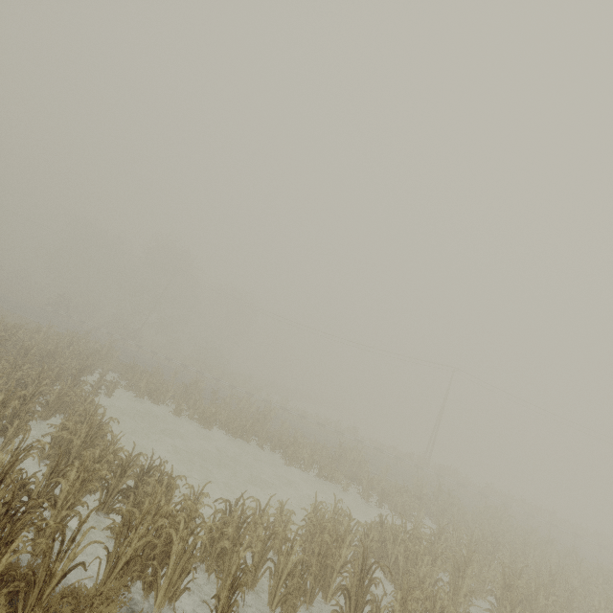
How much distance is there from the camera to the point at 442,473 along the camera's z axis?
30797mm

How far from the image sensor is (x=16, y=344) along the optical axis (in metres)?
16.2

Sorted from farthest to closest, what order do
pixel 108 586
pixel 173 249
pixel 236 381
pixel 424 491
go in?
pixel 173 249 > pixel 236 381 > pixel 424 491 > pixel 108 586

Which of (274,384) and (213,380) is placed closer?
(213,380)

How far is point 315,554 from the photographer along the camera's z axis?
775 centimetres

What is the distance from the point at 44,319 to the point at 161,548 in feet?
111

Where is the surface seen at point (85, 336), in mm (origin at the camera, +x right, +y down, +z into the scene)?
(-17231, 2355, 23922)

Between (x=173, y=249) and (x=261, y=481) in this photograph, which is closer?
(x=261, y=481)

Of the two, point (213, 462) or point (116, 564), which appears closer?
point (116, 564)

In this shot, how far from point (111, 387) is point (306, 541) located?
43.5ft

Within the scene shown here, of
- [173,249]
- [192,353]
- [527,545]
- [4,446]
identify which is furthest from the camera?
[173,249]

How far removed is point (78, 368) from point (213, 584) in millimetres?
12812

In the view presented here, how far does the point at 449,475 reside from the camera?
30375mm

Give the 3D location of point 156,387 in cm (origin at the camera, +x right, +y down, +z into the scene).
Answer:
(-964, 520, 1970)

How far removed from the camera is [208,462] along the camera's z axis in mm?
14938

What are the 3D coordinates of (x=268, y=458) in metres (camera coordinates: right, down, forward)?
(-2.31, 9.26, 18.70)

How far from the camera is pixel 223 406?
67.9ft

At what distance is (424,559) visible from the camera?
30.2 feet

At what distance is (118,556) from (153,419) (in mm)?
13793
